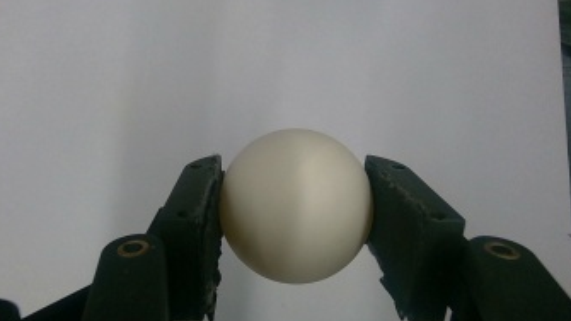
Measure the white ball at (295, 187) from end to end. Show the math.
Real size ≈ 3.3 cm
Endpoints: (295, 128), (295, 282)
Apparent size = 282 - 128 = 154 px
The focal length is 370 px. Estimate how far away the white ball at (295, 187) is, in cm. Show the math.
Distance = focal length · real size / apparent size = 370 · 3.3 / 154 = 7.9 cm
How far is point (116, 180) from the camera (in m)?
0.265
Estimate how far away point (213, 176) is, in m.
0.085
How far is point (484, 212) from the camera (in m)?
0.226
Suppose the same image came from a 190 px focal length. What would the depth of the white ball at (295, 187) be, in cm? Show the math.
Distance = focal length · real size / apparent size = 190 · 3.3 / 154 = 4.1 cm
